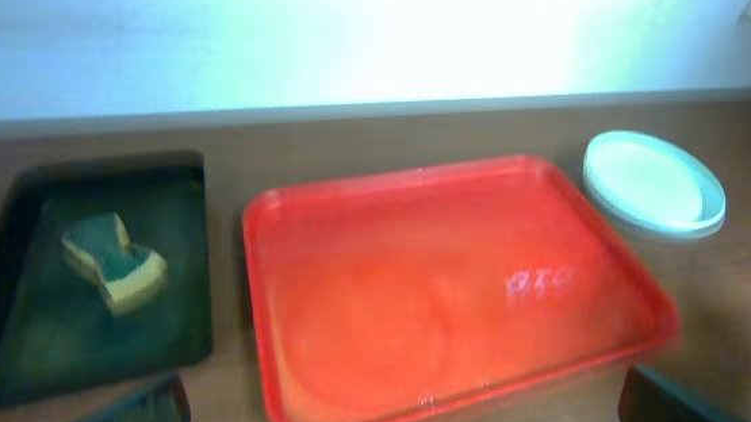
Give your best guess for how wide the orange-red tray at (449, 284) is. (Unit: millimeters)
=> ~413 mm
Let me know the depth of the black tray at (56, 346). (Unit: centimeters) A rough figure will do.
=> ~37 cm
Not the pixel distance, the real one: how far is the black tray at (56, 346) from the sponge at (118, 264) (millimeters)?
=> ~83 mm
